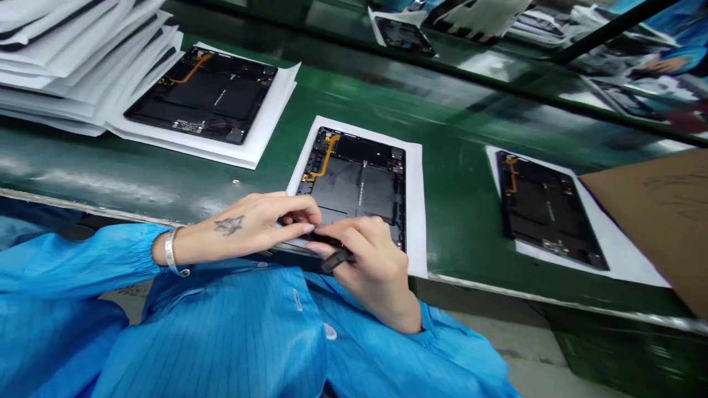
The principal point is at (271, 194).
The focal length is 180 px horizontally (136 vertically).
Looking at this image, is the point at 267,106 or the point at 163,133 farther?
the point at 267,106

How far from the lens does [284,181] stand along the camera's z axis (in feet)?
0.80

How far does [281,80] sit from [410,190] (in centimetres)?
31.1

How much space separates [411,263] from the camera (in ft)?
0.70

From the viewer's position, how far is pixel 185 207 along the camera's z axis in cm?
20.7

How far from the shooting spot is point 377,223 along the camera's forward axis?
0.16 m

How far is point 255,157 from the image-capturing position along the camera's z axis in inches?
9.15

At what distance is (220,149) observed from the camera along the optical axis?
0.755ft

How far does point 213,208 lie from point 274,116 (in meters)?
0.19

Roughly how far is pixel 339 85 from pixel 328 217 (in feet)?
1.28

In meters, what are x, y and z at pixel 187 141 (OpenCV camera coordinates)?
(-0.109, -0.091, 0.228)

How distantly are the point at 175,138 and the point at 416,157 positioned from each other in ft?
1.23

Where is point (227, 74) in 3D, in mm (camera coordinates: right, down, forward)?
(-74, -265, 292)

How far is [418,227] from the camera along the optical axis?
23.4 centimetres

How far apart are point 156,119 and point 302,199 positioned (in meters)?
0.23

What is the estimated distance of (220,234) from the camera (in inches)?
5.66

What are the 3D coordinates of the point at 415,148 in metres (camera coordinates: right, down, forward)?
(0.248, -0.106, 0.302)

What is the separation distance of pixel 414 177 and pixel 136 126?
1.339 feet

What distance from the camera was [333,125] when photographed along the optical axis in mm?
296
